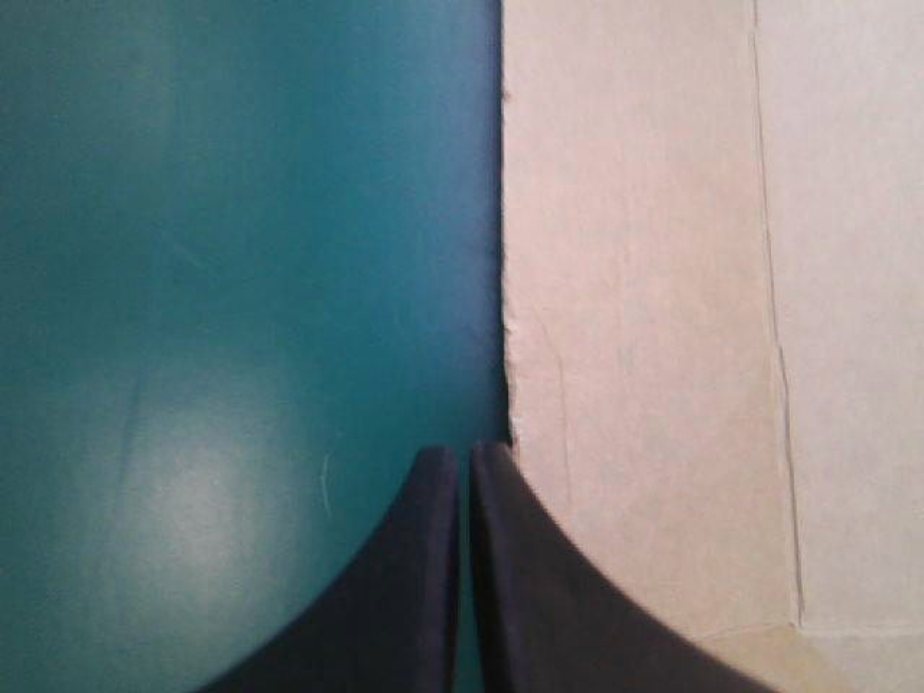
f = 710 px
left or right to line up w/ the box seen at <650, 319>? Right.
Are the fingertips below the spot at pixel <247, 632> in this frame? No.
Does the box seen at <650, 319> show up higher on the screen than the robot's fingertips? Yes.
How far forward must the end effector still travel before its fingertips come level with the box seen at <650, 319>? 127 mm.
